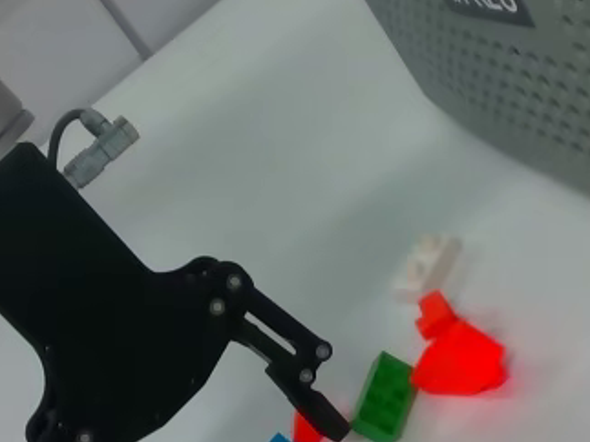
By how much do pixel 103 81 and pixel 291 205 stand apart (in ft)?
1.051

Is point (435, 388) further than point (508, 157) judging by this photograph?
No

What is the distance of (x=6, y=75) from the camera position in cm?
79.5

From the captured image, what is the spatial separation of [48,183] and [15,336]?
316mm

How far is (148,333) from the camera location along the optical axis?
343 mm

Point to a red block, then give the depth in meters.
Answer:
(461, 358), 0.392 meters

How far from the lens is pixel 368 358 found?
44.1 centimetres

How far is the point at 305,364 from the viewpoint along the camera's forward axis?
14.99 inches

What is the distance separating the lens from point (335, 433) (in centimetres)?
39.3

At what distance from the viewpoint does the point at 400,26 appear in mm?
488

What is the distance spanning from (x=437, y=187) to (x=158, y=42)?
39.6cm

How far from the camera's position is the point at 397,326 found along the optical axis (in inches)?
17.52

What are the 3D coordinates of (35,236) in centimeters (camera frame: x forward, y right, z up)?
(32.6, -7.7, -0.5)

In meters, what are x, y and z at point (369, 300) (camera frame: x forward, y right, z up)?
(0.467, 0.032, -0.034)

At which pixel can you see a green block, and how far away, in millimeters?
(384, 397), 402 millimeters

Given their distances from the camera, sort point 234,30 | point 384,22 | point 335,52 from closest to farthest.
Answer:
point 384,22 → point 335,52 → point 234,30

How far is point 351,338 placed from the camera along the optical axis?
1.493 ft

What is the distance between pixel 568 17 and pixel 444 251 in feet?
0.438

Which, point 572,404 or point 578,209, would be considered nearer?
point 572,404
